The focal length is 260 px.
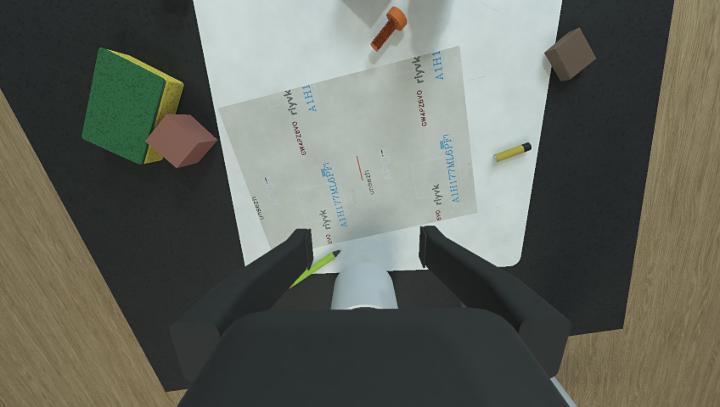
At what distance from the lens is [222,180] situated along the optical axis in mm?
349

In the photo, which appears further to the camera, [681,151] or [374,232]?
[681,151]

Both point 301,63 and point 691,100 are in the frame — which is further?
point 691,100

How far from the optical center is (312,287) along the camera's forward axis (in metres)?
0.400

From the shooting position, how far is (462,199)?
0.358 metres

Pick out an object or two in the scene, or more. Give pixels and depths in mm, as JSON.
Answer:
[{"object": "battery", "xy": [512, 152], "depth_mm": 329}, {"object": "bolt", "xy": [390, 27], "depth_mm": 282}, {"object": "sponge", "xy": [128, 105], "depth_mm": 286}, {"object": "pen", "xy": [317, 265], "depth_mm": 377}, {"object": "block", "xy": [181, 140], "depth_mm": 293}]

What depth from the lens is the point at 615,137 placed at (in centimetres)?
33.5

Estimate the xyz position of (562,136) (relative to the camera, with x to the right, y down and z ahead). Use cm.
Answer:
(25.8, -8.5, 33.4)

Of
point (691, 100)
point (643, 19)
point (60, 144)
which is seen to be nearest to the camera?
point (643, 19)

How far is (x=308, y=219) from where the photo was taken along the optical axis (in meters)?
0.366

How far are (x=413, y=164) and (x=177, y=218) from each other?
1.091 feet

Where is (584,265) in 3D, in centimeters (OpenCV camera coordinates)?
(33.4, 9.3, 39.0)

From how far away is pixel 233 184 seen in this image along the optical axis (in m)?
0.351

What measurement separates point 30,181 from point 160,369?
1.118 metres

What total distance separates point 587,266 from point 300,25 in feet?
1.680

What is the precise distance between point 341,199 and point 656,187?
4.392 feet

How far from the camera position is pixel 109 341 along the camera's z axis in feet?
4.015

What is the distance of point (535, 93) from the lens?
1.044ft
